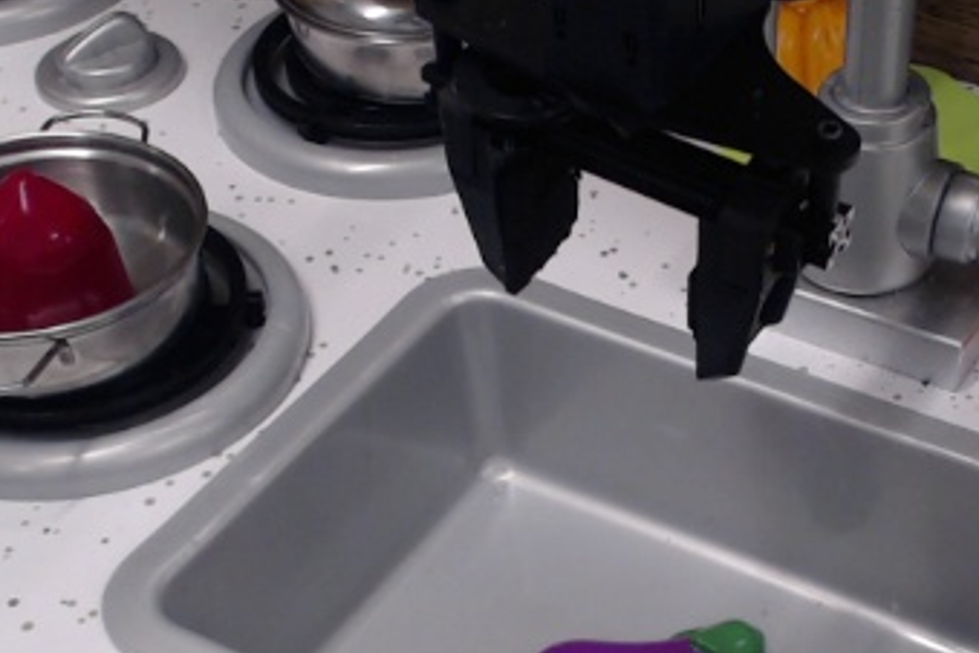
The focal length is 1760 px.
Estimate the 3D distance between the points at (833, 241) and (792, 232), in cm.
0.8
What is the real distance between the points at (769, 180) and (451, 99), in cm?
7.2
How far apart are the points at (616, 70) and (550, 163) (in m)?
0.06
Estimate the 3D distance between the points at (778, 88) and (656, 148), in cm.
3.0
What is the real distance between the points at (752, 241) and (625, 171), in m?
0.04
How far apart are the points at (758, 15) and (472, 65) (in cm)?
6.0
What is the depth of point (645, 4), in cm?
32.0
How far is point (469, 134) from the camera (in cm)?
36.7
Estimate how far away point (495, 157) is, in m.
0.37
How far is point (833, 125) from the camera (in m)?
0.34
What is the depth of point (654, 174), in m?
0.36
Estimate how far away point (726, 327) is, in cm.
36.6
